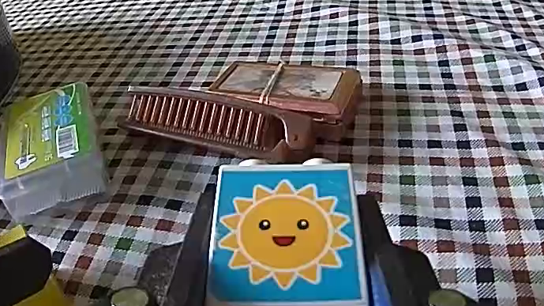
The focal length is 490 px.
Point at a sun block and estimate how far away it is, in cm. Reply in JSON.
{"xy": [288, 292], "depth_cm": 8.5}
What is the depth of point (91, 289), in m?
0.160
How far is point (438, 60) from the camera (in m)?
0.276
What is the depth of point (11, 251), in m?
0.116
